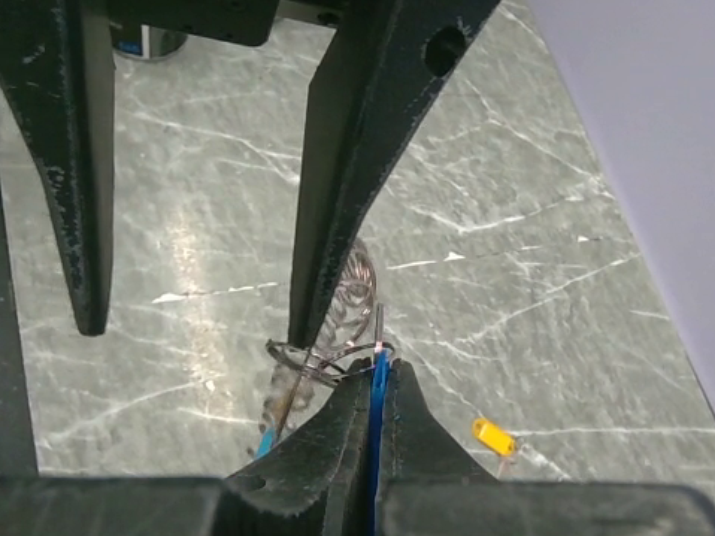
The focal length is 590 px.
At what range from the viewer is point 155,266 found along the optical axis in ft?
1.77

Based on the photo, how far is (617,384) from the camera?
2.143 ft

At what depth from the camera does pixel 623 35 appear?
0.76 m

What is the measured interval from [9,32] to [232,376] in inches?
17.51

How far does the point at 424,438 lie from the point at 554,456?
21.99 inches

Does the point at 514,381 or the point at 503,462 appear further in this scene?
the point at 514,381

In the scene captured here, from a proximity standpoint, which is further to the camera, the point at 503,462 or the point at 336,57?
the point at 503,462

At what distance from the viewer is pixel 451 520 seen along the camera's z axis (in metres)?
0.03

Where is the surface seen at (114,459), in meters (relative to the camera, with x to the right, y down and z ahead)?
(-0.189, 0.149, 0.463)

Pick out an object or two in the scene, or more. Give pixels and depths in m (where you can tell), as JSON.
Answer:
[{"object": "thin blue key", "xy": [379, 396], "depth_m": 0.117}, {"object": "silvery coil-like keyring", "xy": [350, 297]}, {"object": "orange key", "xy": [494, 433], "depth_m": 0.572}]

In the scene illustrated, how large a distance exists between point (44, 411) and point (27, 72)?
1.416 feet

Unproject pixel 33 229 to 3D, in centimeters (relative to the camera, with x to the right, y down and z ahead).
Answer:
(-27.5, -3.2, 52.1)

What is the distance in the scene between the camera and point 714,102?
2.155ft

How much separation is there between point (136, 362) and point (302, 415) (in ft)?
0.48

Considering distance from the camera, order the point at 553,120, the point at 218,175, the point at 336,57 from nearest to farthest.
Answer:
the point at 336,57
the point at 218,175
the point at 553,120

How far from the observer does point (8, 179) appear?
532 millimetres

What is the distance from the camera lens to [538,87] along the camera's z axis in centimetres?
83.0

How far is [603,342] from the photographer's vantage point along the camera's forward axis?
26.52 inches
